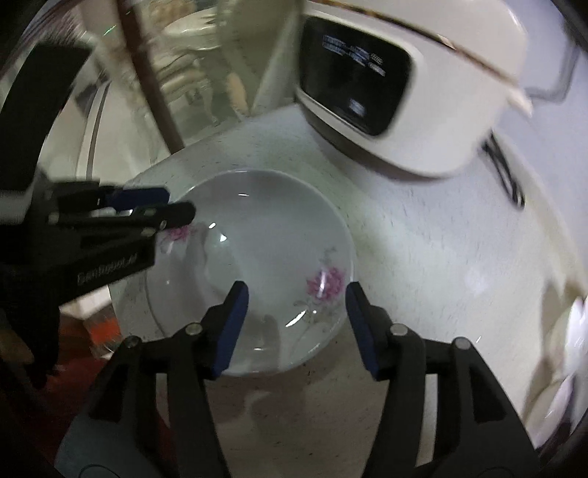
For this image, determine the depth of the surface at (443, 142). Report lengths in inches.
It's roughly 5.9 inches from the lens.
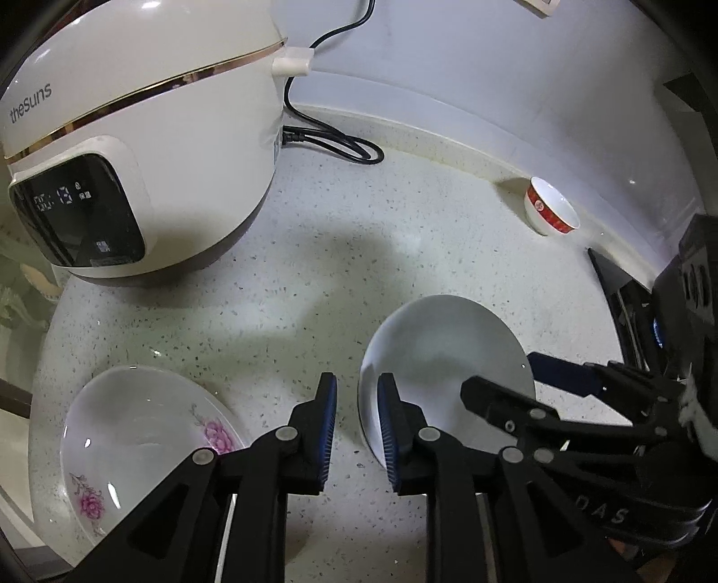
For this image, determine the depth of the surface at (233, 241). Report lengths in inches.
It's roughly 7.6 inches from the lens.
